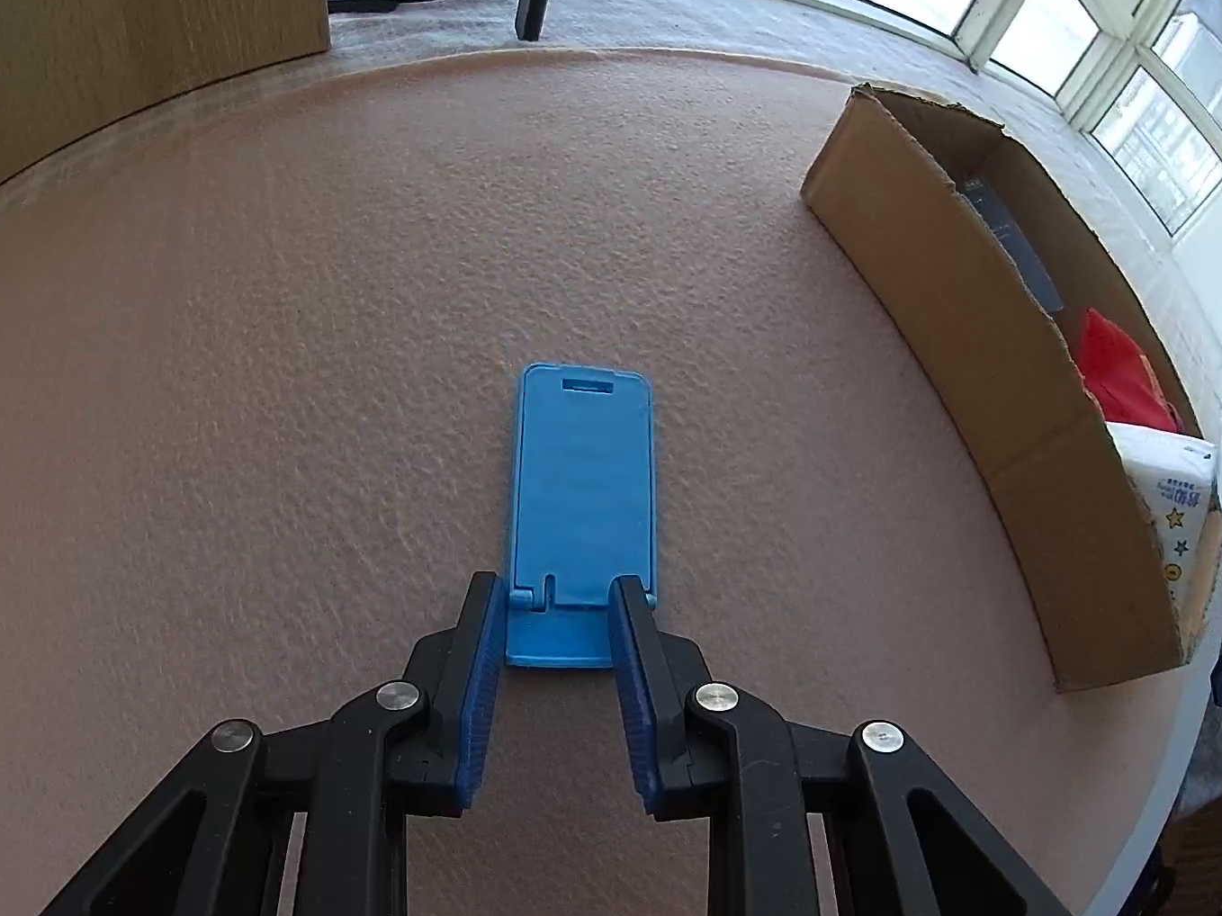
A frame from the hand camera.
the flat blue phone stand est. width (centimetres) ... 3.5
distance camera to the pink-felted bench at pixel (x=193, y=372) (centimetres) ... 13.8
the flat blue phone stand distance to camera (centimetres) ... 13.4
